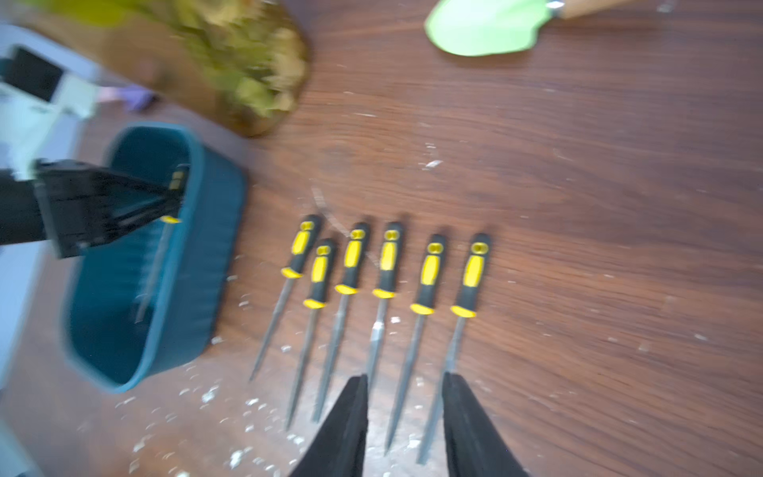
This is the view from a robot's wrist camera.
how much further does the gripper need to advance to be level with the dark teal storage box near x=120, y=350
Counting only the direction the gripper points, the dark teal storage box near x=120, y=350 is ahead of the jaw tips by 164mm.
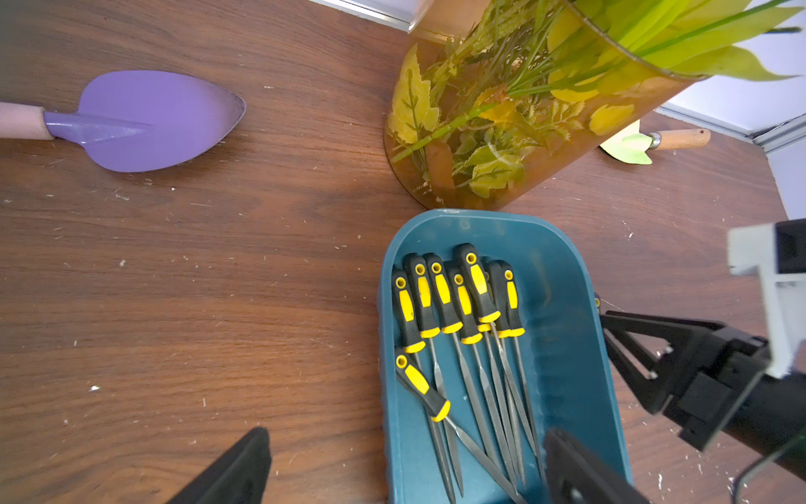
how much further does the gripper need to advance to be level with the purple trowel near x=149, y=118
Counting only the direction the gripper points, the purple trowel near x=149, y=118 is ahead of the jaw tips by 164mm.
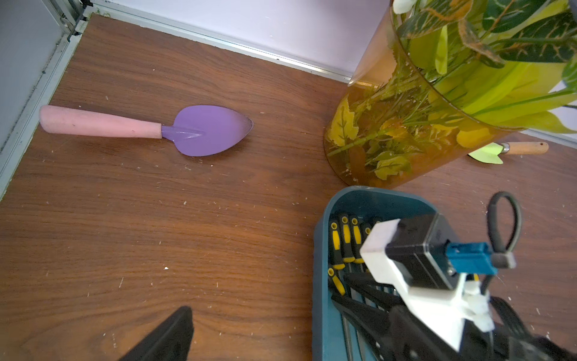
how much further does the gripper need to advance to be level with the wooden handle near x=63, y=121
Counting only the direction the gripper points, the wooden handle near x=63, y=121 is ahead of the jaw tips by 165mm.
